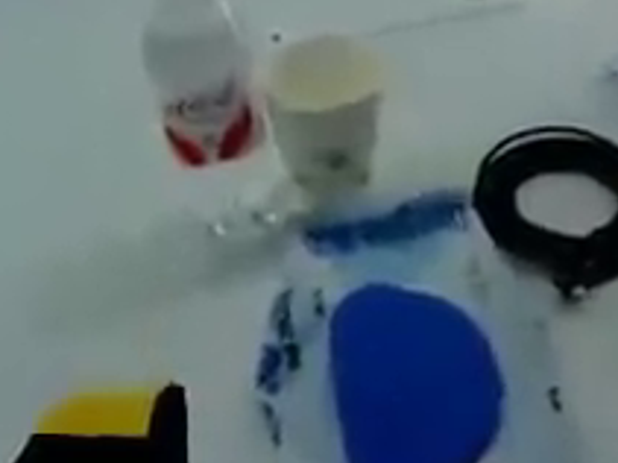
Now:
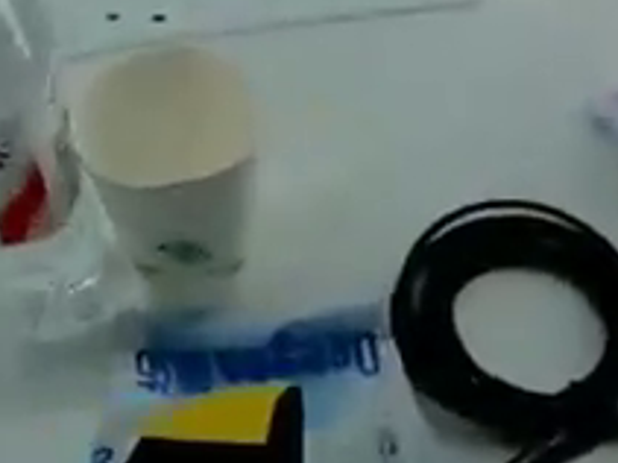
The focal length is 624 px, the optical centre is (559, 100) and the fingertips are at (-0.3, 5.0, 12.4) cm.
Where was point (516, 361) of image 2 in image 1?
[558, 219]
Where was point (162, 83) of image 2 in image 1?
[317, 55]
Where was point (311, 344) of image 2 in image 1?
[422, 213]
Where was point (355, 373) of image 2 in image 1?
[452, 230]
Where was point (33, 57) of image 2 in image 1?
[243, 41]
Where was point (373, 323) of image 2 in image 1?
[462, 198]
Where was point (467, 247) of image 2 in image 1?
[521, 159]
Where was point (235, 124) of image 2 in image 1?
[372, 70]
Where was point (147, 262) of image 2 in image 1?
[308, 173]
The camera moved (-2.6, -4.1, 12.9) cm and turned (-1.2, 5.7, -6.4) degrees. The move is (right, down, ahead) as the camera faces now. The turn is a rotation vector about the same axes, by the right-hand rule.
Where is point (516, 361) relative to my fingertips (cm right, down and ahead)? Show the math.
In image 1: (558, 219)
Lens distortion: too large to triangulate
Depth by eye ~ 23.6 cm
Right of the camera ~ -1.7 cm
Down from the camera ~ 10.5 cm
From the fingertips = (right, down, depth) - fingertips = (-1.7, 10.5, 23.6) - (-0.3, 5.0, 12.4) = (-1.4, 5.5, 11.2) cm
Between the fingers? no
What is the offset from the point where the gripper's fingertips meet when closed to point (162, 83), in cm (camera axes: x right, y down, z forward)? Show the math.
In image 1: (317, 55)
Lens distortion: too large to triangulate
Depth by eye ~ 19.4 cm
Right of the camera ~ -14.5 cm
Down from the camera ~ -0.6 cm
From the fingertips = (right, down, depth) - fingertips = (-14.5, -0.6, 19.4) - (-0.3, 5.0, 12.4) = (-14.2, -5.6, 7.0) cm
Between the fingers? no
